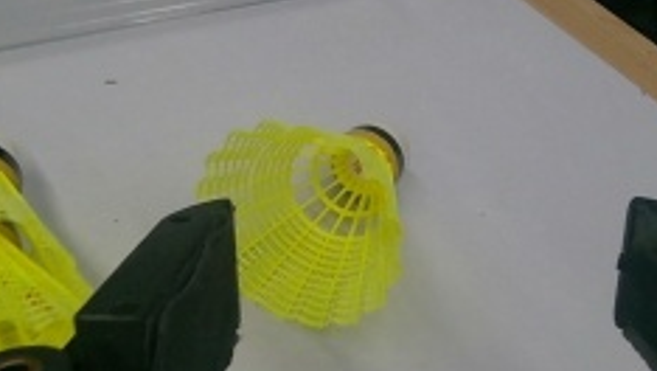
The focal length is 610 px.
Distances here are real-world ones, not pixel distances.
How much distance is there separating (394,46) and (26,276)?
211mm

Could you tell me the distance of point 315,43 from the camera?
293mm

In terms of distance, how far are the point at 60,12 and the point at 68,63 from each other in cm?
3.3

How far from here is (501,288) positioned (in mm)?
216

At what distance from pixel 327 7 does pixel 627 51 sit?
0.21m

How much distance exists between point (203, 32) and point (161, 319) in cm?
23.4

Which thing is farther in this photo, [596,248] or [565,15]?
[565,15]

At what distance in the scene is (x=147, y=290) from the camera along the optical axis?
0.235ft

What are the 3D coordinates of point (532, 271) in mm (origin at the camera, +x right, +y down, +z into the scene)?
(77, 32, 225)

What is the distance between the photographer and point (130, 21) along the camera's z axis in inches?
10.89

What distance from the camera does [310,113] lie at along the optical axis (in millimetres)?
259

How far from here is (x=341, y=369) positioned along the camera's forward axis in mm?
185

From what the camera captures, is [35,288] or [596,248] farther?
[596,248]

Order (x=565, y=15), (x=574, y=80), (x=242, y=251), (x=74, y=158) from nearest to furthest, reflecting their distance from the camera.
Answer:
(x=242, y=251)
(x=74, y=158)
(x=574, y=80)
(x=565, y=15)

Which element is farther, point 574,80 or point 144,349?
point 574,80

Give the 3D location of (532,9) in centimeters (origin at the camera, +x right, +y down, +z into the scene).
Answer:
(12.1, -10.4, 35.5)

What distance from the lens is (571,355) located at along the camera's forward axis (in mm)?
203

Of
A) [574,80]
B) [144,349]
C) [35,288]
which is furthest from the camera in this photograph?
[574,80]

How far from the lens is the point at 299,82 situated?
0.27m

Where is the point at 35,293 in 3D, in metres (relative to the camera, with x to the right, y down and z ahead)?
(-0.065, 0.024, 0.139)

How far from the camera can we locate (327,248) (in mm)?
208

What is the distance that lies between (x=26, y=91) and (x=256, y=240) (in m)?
0.11

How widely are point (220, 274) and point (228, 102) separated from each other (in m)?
0.18
